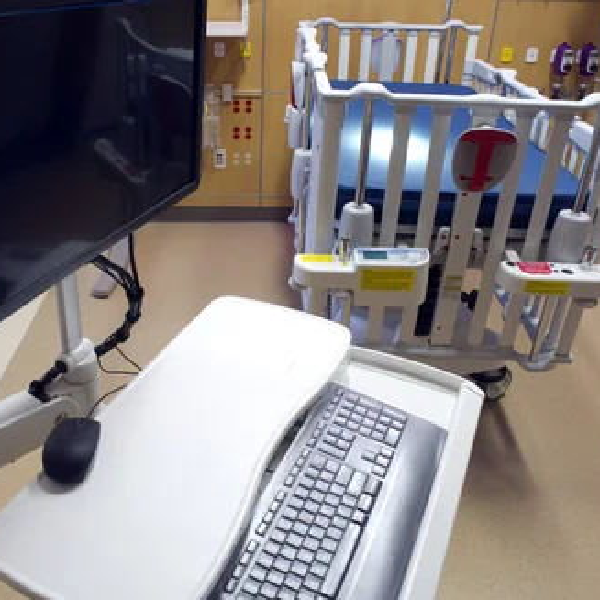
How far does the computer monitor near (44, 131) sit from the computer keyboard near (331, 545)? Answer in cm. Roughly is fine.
59 cm
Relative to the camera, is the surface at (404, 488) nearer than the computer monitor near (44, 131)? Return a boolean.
False
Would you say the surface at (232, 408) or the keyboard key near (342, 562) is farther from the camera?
The surface at (232, 408)
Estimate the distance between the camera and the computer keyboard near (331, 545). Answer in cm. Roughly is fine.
91 cm
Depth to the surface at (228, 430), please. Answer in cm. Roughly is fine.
100 cm
